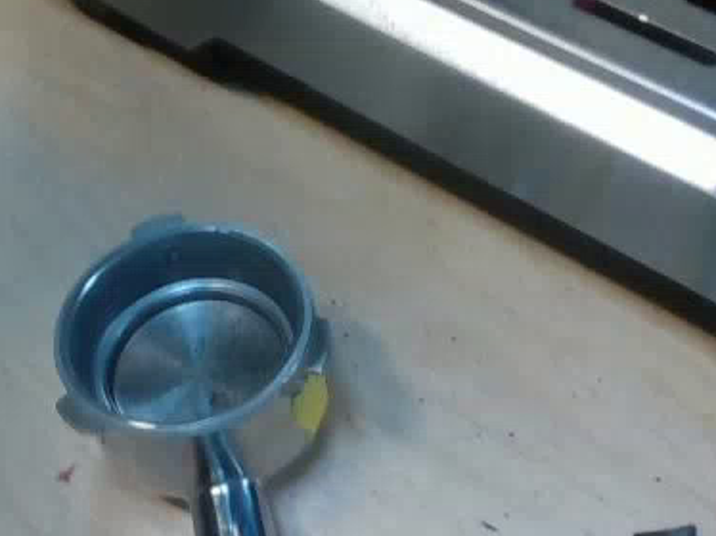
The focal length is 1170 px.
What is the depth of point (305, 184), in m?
0.33
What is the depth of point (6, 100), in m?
0.36
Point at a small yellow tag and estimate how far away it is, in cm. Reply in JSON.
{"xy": [309, 406], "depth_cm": 26.6}
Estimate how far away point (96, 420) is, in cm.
25.4
